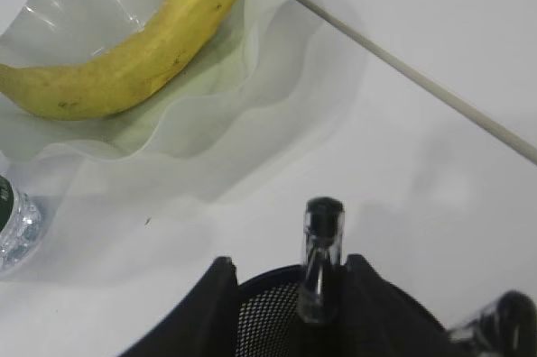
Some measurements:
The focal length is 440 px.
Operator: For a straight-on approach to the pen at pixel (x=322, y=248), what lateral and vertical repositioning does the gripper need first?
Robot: Right 0.3 inches / up 0.6 inches
